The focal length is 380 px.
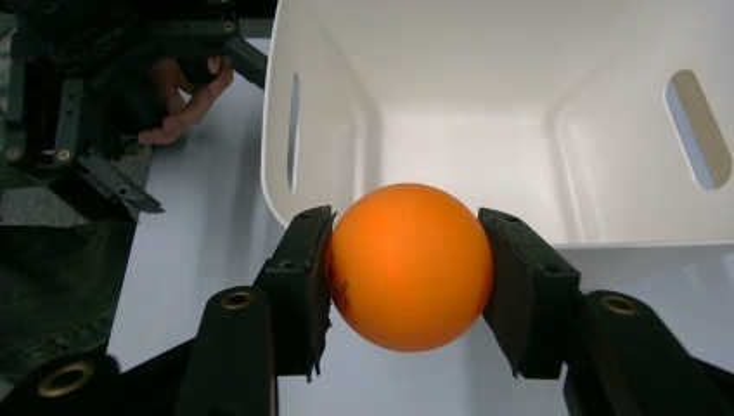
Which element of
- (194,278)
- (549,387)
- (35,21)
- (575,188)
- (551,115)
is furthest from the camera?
(551,115)

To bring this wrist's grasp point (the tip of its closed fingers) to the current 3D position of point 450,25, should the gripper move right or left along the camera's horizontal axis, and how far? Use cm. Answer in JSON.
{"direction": "right", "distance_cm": 5.2}

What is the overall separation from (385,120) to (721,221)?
0.247 m

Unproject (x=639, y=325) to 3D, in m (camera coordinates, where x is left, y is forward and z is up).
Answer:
(-0.044, 0.061, -0.019)

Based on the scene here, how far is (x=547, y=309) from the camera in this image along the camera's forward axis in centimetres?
6.8

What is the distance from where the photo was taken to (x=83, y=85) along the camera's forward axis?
0.198 meters

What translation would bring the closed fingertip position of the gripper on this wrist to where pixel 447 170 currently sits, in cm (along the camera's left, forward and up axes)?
(-6.3, 22.1, 3.9)

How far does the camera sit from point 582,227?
31.1 cm

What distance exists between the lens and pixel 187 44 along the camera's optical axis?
225mm

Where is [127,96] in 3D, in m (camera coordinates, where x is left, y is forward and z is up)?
(0.157, 0.245, 0.073)

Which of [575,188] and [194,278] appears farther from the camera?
[575,188]

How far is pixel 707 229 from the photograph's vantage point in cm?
22.4

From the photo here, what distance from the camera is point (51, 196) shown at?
104.1cm

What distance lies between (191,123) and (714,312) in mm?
426

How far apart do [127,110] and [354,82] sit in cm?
16.8

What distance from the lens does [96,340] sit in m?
0.359

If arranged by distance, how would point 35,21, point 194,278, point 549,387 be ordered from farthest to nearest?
point 194,278, point 549,387, point 35,21

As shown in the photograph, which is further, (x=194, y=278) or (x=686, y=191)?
(x=194, y=278)

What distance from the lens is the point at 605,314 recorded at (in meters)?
0.063

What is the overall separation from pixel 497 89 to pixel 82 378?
340 millimetres

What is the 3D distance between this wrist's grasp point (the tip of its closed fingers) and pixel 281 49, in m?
0.144

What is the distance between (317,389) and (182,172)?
0.217 metres

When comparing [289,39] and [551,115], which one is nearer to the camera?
[289,39]

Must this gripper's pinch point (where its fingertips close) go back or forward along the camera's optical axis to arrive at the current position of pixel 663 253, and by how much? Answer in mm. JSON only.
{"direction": "forward", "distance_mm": 55}

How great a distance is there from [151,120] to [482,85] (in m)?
0.265

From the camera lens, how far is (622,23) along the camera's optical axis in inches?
10.46

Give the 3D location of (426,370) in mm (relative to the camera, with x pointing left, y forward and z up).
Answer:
(-44, 273, -118)
